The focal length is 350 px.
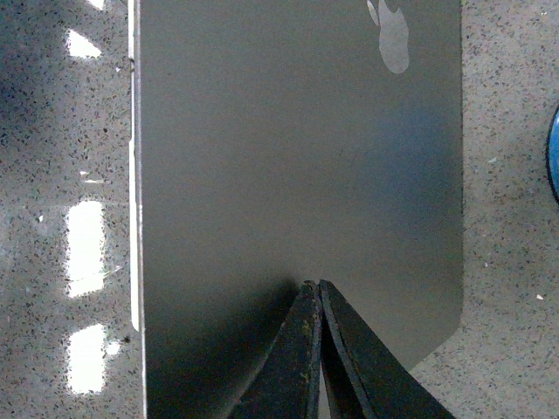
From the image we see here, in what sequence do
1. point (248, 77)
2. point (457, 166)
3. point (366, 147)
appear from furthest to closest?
1. point (457, 166)
2. point (366, 147)
3. point (248, 77)

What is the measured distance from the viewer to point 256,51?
0.09 metres

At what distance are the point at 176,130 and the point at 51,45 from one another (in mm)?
219

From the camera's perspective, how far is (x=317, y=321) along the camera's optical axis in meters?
0.08

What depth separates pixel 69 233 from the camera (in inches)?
9.03

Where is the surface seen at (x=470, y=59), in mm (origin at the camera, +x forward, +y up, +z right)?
(237, 106, 131)

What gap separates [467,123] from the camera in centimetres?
23.7

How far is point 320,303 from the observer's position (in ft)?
0.29

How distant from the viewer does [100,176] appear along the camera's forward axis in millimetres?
230

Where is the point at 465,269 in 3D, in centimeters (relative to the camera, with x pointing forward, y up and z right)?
(23.7, -3.8, 12.8)

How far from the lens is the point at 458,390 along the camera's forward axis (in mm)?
237

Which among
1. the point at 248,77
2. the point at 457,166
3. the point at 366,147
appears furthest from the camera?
the point at 457,166

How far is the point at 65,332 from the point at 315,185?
216 millimetres

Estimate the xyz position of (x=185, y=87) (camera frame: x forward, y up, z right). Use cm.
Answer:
(7.9, 2.9, -2.2)

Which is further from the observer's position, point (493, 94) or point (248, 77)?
point (493, 94)

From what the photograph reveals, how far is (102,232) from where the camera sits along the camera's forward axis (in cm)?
23.0

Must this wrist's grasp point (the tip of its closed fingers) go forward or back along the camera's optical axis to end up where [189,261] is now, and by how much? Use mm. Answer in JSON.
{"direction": "back", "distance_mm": 21}

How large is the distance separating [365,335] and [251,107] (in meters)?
0.06

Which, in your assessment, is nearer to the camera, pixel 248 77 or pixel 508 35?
pixel 248 77

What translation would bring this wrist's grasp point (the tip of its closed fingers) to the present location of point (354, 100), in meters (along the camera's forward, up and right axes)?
(0.021, 0.062, 0.018)

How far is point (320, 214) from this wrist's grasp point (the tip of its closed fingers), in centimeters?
2.4

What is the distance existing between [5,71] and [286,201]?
0.795 feet

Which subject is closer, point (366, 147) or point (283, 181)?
point (283, 181)

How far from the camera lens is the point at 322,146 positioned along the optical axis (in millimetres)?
109

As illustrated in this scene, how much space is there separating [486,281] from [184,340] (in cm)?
22.9

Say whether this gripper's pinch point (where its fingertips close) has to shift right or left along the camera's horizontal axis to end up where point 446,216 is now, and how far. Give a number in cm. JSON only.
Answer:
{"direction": "right", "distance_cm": 9.3}

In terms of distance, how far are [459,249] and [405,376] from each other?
0.19 m
